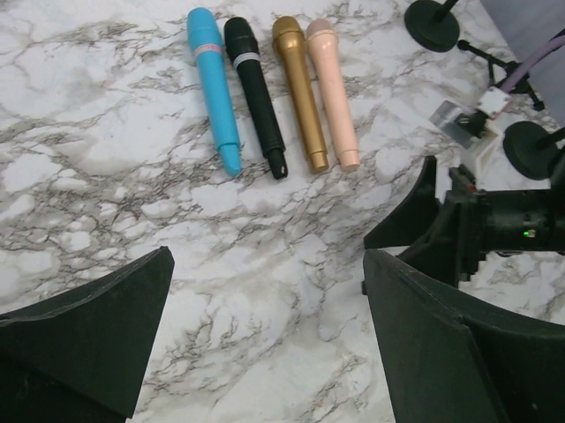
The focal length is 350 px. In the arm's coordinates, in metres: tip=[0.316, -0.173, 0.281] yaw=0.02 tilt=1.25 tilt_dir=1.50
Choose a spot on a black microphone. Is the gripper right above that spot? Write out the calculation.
Black microphone: at (242, 48)
Going straight down, the gripper lands at: (219, 313)
Gap right in the image ≈ 0.004 m
Gap up in the image ≈ 0.338 m
Image right, in the arm's axes = (cos(yaw), sin(yaw)) = (cos(0.02), sin(0.02)) = (1.000, 0.020)
Image up, in the arm's axes = (-sin(yaw), cos(yaw)) = (-0.020, 1.000)
Move = gap right · image right + gap up · image up = 0.004 · (1.000, 0.020) + 0.338 · (-0.020, 1.000) = (-0.003, 0.338) m
New position = tip + move = (0.316, -0.173) + (-0.003, 0.338) = (0.313, 0.165) m
Length of the move = √((-0.003)² + 0.338²) = 0.338 m
Lined up (within 0.02 m)? 0.338 ≥ 0.02, so no
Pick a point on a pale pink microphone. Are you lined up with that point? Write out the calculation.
Pale pink microphone: at (322, 39)
Going straight down, the gripper lands at: (219, 313)
Gap right in the image ≈ 0.119 m
Gap up in the image ≈ 0.381 m
Image right, in the arm's axes = (cos(yaw), sin(yaw)) = (cos(0.02), sin(0.02)) = (1.000, 0.020)
Image up, in the arm's axes = (-sin(yaw), cos(yaw)) = (-0.020, 1.000)
Move = gap right · image right + gap up · image up = 0.119 · (1.000, 0.020) + 0.381 · (-0.020, 1.000) = (0.111, 0.383) m
New position = tip + move = (0.316, -0.173) + (0.111, 0.383) = (0.427, 0.210) m
Length of the move = √(0.111² + 0.383²) = 0.399 m
Lined up (within 0.02 m)? 0.399 ≥ 0.02, so no
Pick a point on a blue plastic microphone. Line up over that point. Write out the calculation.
Blue plastic microphone: at (205, 39)
Going straight down, the gripper lands at: (219, 313)
Gap right in the image ≈ -0.045 m
Gap up in the image ≈ 0.339 m
Image right, in the arm's axes = (cos(yaw), sin(yaw)) = (cos(0.02), sin(0.02)) = (1.000, 0.020)
Image up, in the arm's axes = (-sin(yaw), cos(yaw)) = (-0.020, 1.000)
Move = gap right · image right + gap up · image up = -0.045 · (1.000, 0.020) + 0.339 · (-0.020, 1.000) = (-0.052, 0.338) m
New position = tip + move = (0.316, -0.173) + (-0.052, 0.338) = (0.264, 0.165) m
Length of the move = √((-0.052)² + 0.338²) = 0.342 m
Lined up to begin with (within 0.02 m)? 0.342 ≥ 0.02, so no
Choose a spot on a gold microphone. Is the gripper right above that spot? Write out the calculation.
Gold microphone: at (289, 43)
Going straight down, the gripper lands at: (219, 313)
Gap right in the image ≈ 0.069 m
Gap up in the image ≈ 0.363 m
Image right, in the arm's axes = (cos(yaw), sin(yaw)) = (cos(0.02), sin(0.02)) = (1.000, 0.020)
Image up, in the arm's axes = (-sin(yaw), cos(yaw)) = (-0.020, 1.000)
Move = gap right · image right + gap up · image up = 0.069 · (1.000, 0.020) + 0.363 · (-0.020, 1.000) = (0.062, 0.364) m
New position = tip + move = (0.316, -0.173) + (0.062, 0.364) = (0.378, 0.191) m
Length of the move = √(0.062² + 0.364²) = 0.369 m
Lined up (within 0.02 m)? 0.369 ≥ 0.02, so no
